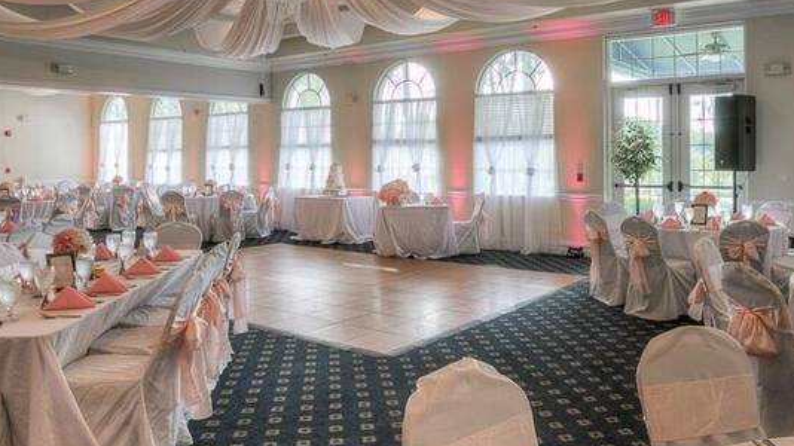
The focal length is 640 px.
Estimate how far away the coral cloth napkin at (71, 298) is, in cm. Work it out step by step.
Endpoints: (42, 308), (94, 301)
True span ≈ 25.5 cm
Span in the image = √((94 - 42)² + (308 - 301)²) = 52 px
Distance = focal length · true span / span in the image = 640 · 25.5 / 52 = 313.8 cm
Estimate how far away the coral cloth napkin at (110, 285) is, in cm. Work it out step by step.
Endpoints: (87, 288), (128, 285)
True span ≈ 21.9 cm
Span in the image = √((128 - 87)² + (288 - 285)²) = 41 px
Distance = focal length · true span / span in the image = 640 · 21.9 / 41 = 341.9 cm
